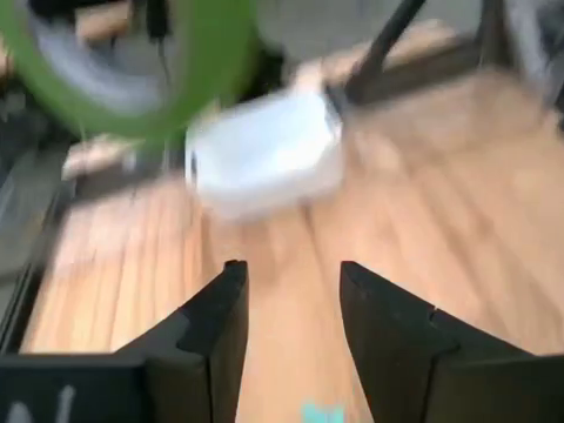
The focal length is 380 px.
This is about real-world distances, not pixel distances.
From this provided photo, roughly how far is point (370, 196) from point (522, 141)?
192 mm

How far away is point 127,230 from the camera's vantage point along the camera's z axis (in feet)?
1.79

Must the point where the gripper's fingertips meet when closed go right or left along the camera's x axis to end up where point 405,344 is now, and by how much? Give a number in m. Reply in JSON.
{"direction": "right", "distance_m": 0.018}

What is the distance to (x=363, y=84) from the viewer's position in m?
0.59

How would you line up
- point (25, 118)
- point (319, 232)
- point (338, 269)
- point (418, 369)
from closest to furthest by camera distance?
point (418, 369)
point (338, 269)
point (319, 232)
point (25, 118)

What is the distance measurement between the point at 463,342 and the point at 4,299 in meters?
2.25

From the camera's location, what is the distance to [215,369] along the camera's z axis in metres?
0.06

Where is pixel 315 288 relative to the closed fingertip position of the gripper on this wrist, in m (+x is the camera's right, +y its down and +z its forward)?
(0.031, 0.062, 0.298)

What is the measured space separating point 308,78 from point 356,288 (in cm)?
64.6

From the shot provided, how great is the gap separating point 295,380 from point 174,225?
0.917ft

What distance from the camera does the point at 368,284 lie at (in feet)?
0.29

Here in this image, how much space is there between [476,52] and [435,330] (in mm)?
649

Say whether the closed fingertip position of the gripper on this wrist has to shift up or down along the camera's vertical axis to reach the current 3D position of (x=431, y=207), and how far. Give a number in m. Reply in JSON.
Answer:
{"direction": "up", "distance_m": 0.025}

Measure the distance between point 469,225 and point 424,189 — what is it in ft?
0.22

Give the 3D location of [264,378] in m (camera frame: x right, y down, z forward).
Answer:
(-0.017, 0.159, 0.358)

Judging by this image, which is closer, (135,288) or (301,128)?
(135,288)

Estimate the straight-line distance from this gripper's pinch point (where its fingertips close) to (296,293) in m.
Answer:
0.31

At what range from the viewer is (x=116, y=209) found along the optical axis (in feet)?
1.93

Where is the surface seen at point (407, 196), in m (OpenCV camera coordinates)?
(0.147, -0.017, 0.459)

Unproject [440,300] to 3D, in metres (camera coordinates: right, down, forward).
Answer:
(0.149, 0.084, 0.367)

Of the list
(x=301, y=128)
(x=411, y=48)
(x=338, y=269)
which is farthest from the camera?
(x=411, y=48)

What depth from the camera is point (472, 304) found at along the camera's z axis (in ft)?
1.17

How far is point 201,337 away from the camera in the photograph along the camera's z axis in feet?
0.21

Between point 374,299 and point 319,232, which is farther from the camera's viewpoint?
point 319,232

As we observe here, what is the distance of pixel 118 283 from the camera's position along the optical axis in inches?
19.04

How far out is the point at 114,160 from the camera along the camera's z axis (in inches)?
26.58

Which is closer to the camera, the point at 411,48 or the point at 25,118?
the point at 411,48
